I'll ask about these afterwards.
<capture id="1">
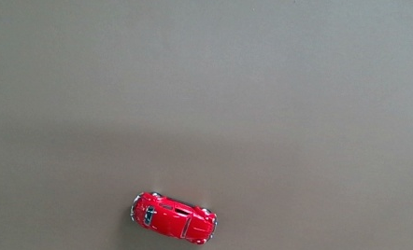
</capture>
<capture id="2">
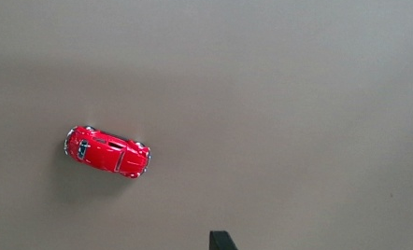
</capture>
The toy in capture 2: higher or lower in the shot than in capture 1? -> Higher
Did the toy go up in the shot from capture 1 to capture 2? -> Yes
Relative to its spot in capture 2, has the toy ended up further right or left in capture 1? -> Right
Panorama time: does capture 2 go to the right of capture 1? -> Yes
